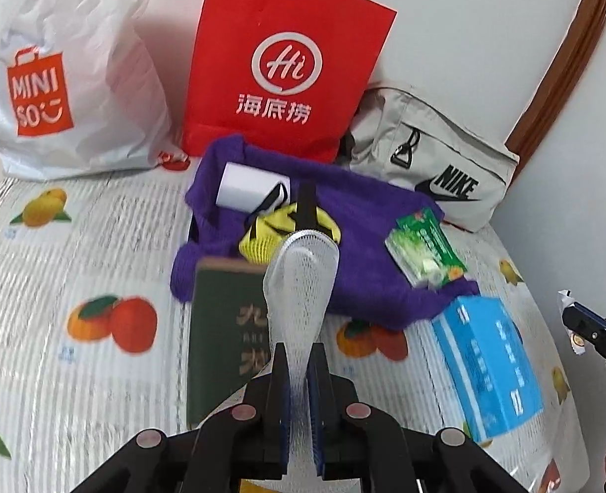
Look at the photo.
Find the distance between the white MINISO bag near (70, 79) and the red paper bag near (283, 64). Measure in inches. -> About 9.5 in.
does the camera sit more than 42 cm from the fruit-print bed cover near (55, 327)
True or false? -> false
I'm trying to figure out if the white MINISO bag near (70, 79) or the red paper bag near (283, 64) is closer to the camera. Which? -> Should be the white MINISO bag.
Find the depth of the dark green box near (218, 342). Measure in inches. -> 6.9 in from the camera.
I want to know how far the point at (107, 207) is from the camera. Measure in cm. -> About 29.0 cm.
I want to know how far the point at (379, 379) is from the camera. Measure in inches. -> Somewhere near 10.3 in.
